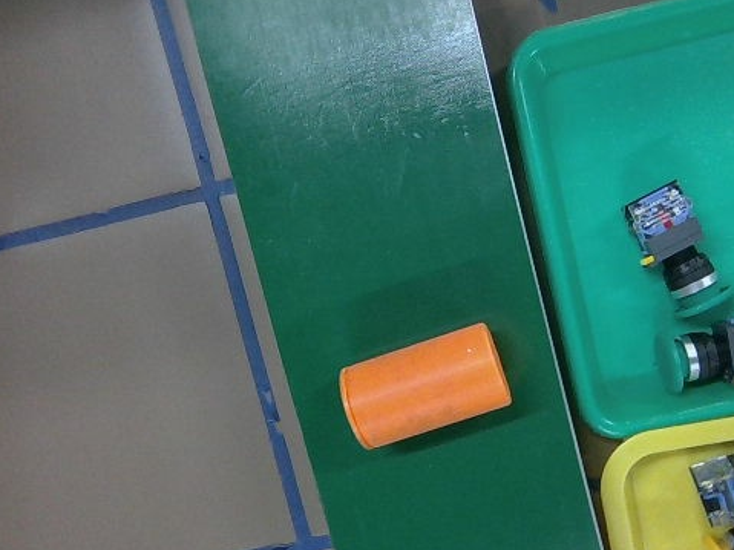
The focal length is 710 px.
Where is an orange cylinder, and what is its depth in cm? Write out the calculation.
Position in the image: (431, 385)
Opposite edges: (347, 412), (500, 361)
Size in pixels = sqrt((500 - 347)**2 + (412 - 361)**2) = 161 px
Actual size ~ 8.3 cm
Depth = focal length * actual size / size in pixels = 710 * 8.3 / 161 = 36.6 cm
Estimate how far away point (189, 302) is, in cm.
47.1
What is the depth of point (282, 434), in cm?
47.5
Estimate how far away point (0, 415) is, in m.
0.486
